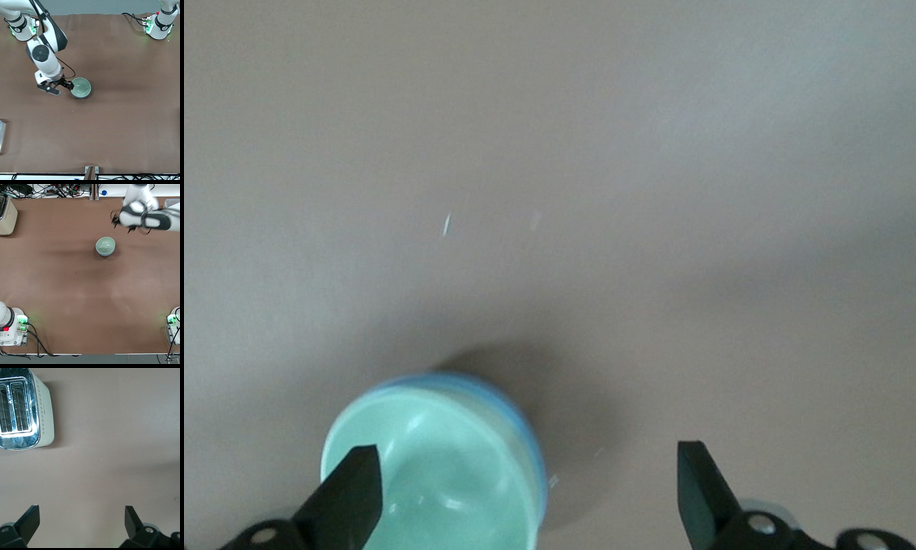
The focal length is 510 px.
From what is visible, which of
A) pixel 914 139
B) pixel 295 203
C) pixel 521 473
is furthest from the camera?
pixel 295 203

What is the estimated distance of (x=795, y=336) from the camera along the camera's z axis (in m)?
0.29

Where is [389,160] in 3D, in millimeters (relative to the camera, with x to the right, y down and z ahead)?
(-98, -70, 312)

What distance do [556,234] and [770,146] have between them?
0.438ft

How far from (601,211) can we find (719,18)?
12.6cm

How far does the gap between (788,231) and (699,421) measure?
0.12 metres

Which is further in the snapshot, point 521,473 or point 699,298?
point 699,298

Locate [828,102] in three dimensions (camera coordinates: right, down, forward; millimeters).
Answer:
(157, -97, 276)

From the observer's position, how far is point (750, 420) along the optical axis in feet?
0.99

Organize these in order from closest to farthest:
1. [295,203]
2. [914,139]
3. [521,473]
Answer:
1. [521,473]
2. [914,139]
3. [295,203]

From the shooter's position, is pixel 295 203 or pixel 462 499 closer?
pixel 462 499

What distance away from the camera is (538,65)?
0.29 metres

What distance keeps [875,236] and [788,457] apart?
14.0cm

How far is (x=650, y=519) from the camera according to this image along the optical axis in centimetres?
31.1

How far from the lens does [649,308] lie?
0.30m

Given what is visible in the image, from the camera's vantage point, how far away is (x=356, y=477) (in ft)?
0.44

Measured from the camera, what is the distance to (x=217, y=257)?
1.096ft

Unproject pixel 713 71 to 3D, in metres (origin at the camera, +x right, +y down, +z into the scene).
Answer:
(0.093, -0.115, 0.282)

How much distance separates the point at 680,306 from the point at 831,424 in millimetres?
113

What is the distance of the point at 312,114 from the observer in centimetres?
31.4

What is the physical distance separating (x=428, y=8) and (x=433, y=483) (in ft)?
0.90

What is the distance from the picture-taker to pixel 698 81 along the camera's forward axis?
0.931ft
